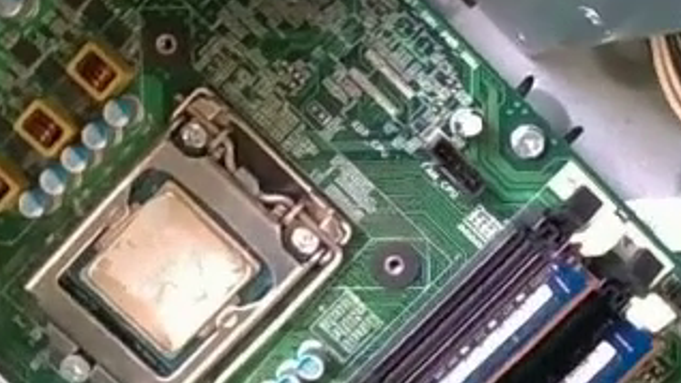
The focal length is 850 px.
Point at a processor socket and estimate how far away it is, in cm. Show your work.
Pixel: (215, 240)
Endpoints: (97, 363), (282, 161)
Size in the image = √((282 − 97)² + (363 − 161)²) = 274 px
Real size ≈ 6.6 cm
Depth = focal length × real size / size in the image = 850 × 6.6 / 274 = 20.5 cm
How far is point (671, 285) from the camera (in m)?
0.208
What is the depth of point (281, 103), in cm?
20.0
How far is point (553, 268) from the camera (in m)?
0.194
